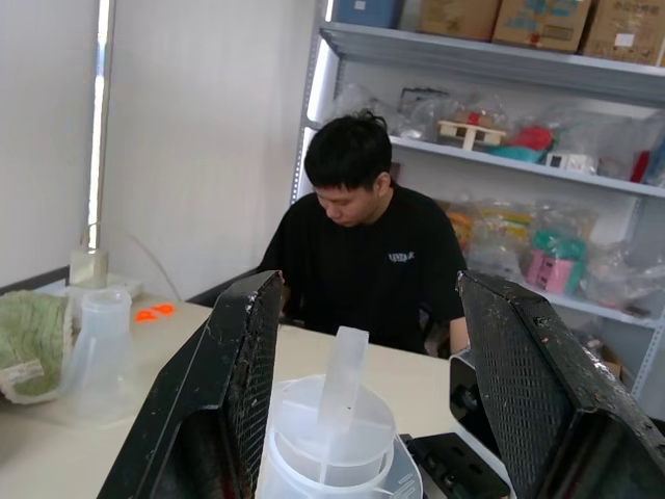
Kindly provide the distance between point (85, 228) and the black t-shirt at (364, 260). Estimated: 69.7 centimetres.
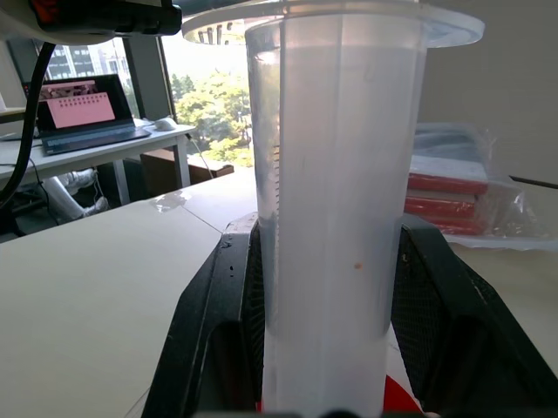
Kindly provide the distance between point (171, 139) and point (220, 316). Estimated: 114.2 centimetres.
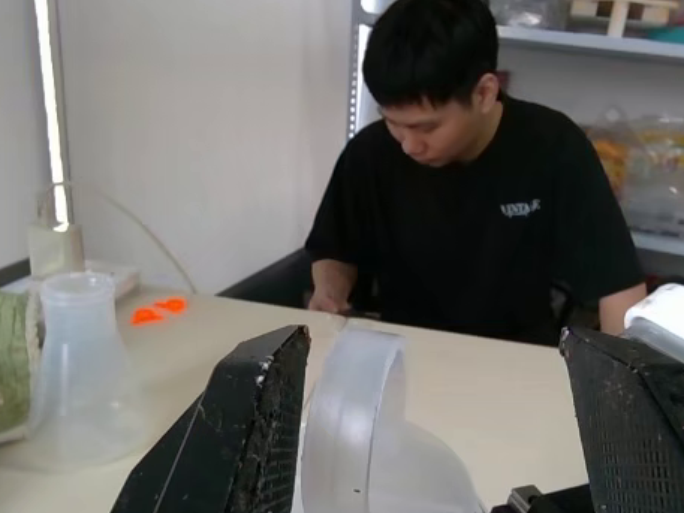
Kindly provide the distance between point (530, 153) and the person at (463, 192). Estimated: 11.9 centimetres.
